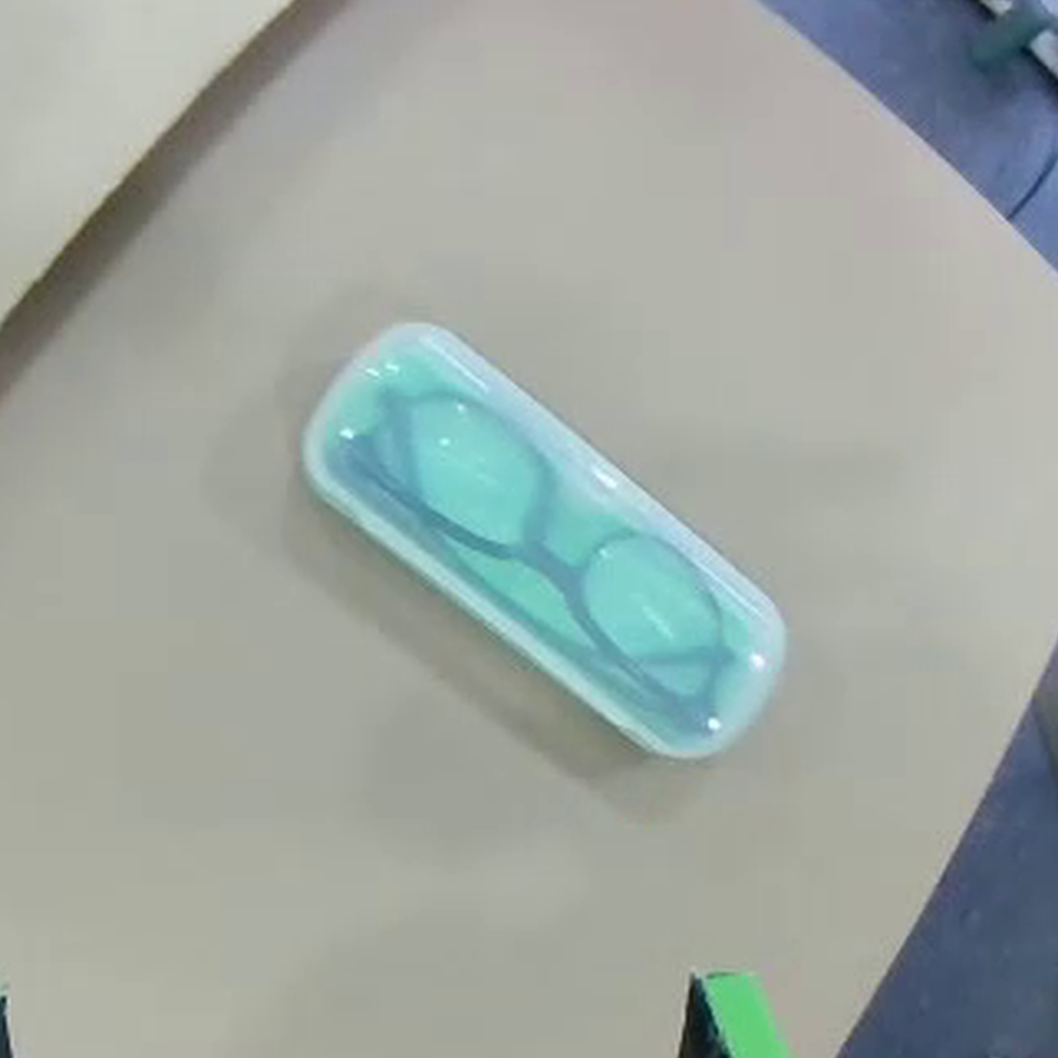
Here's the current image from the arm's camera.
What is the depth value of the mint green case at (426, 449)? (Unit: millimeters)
Approximately 335 mm.
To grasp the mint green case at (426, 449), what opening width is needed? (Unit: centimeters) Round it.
Approximately 6 cm.
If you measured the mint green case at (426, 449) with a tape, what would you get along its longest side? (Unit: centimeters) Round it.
Approximately 16 cm.
